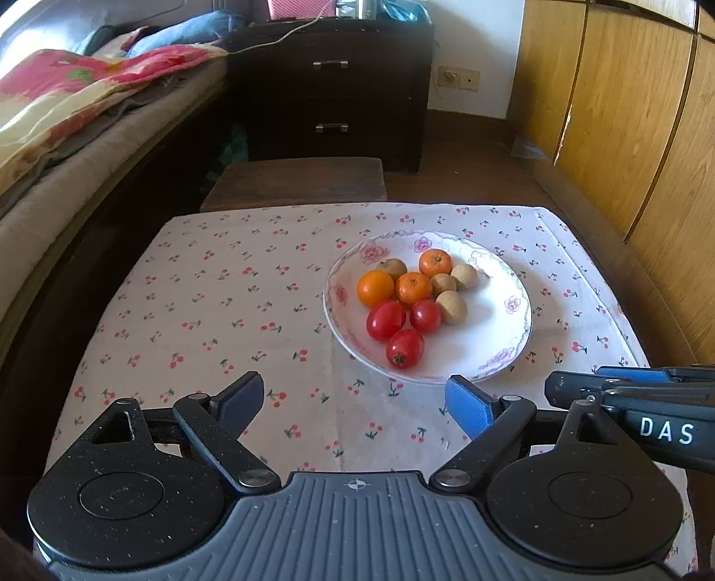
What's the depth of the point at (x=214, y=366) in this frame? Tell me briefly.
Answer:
I'd say 0.270 m.
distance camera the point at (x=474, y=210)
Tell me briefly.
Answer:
Roughly 0.436 m.
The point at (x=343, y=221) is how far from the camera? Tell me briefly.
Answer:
I'd estimate 0.420 m.
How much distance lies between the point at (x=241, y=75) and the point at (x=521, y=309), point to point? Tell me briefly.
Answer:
Close to 0.928 m.
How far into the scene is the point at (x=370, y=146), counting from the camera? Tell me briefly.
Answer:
Roughly 0.950 m from the viewpoint.
